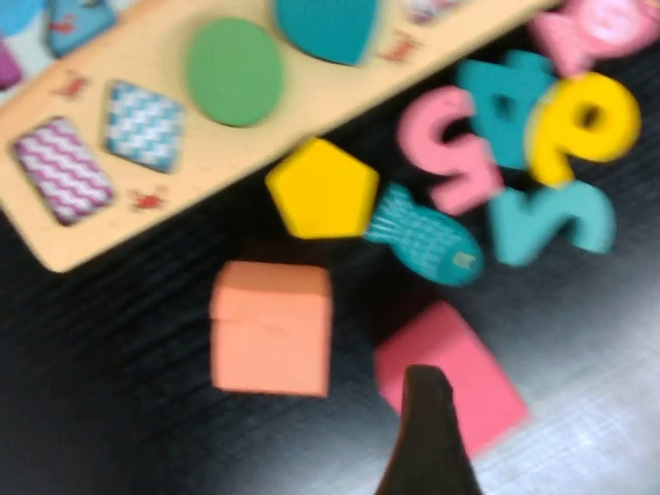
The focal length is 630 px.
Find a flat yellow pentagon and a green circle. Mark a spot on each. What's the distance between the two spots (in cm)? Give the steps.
Flat yellow pentagon: pixel (323, 189), depth ≈ 22.0 cm
Green circle: pixel (234, 73), depth ≈ 21.9 cm
Gap across the image ≈ 5.0 cm
Depth gap = 22.0 − 21.9 = 0.1 cm
Total distance = √(gap across the image² + depth gap²) = √(5.0² + 0.1²) = 5.0 cm
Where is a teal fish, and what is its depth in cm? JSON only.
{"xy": [425, 240], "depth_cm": 23.1}
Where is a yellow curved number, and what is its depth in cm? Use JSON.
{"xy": [582, 118], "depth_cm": 22.7}
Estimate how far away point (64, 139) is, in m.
0.229
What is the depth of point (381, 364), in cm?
23.0
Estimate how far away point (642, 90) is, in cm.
22.7
